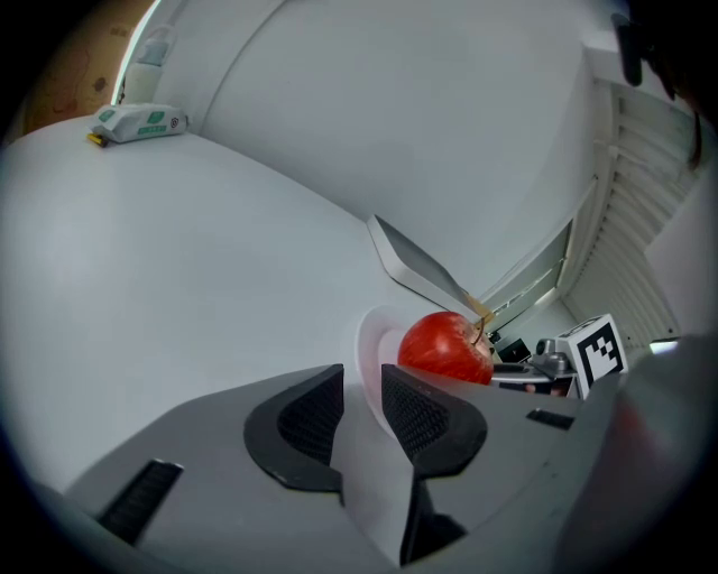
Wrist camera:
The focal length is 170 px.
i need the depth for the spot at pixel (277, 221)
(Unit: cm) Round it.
approximately 20 centimetres

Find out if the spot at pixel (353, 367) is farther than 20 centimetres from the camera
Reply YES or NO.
NO

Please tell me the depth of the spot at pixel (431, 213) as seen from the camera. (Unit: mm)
approximately 633 millimetres

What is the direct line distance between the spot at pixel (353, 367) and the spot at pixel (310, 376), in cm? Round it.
approximately 6 centimetres

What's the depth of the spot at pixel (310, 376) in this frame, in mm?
approximately 77 millimetres

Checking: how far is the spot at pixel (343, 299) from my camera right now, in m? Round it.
approximately 0.18 metres

